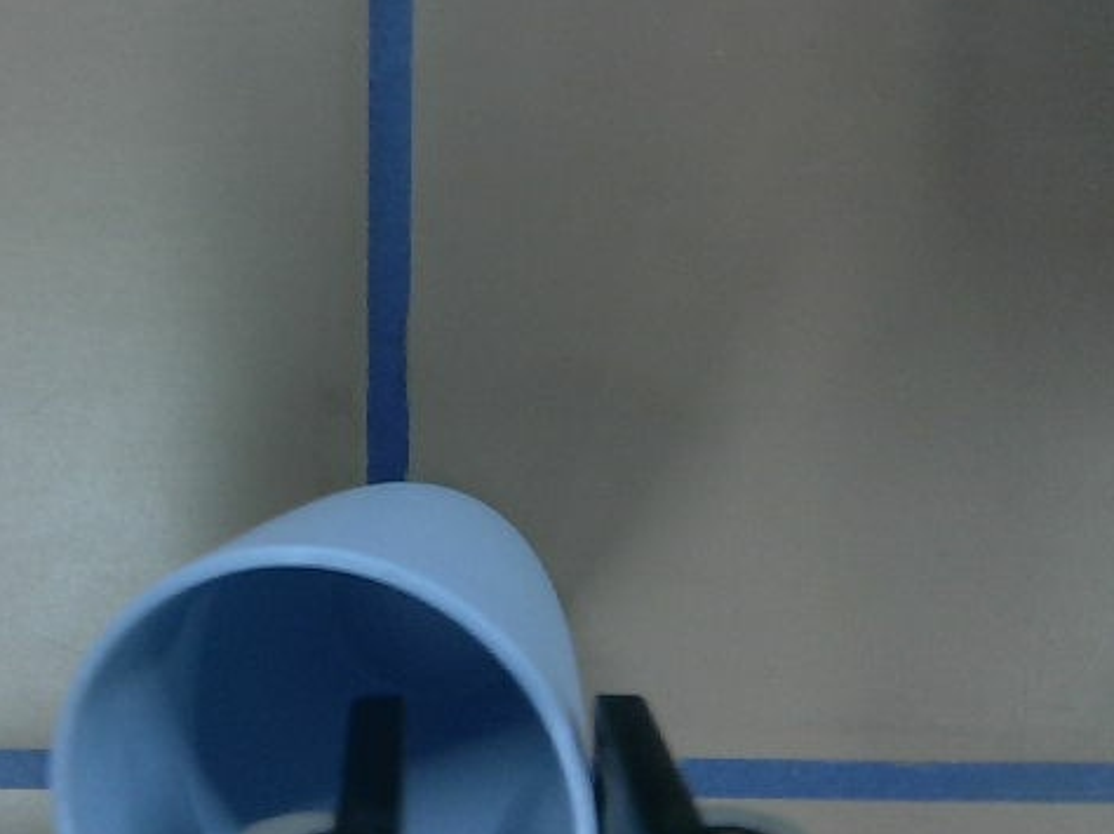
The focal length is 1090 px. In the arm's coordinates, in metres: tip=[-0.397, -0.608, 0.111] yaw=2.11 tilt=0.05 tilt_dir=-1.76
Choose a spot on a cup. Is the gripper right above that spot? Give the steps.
Cup: pixel (200, 731)
Going straight down, the gripper lands at: (479, 576)
Gap right in the image ≈ -0.052 m
Gap up in the image ≈ -0.009 m
Image right, in the arm's axes = (cos(yaw), sin(yaw)) = (cos(2.11), sin(2.11)) = (-0.513, 0.858)
Image up, in the arm's axes = (-sin(yaw), cos(yaw)) = (-0.858, -0.513)
Move = gap right · image right + gap up · image up = -0.052 · (-0.513, 0.858) + (-0.009) · (-0.858, -0.513) = (0.034, -0.040) m
Target = tip + move = (-0.397, -0.608) + (0.034, -0.040) = (-0.363, -0.648) m
Distance to move = √(0.034² + (-0.040)²) = 0.052 m
Lined up (within 0.02 m)? 0.052 ≥ 0.02, so no
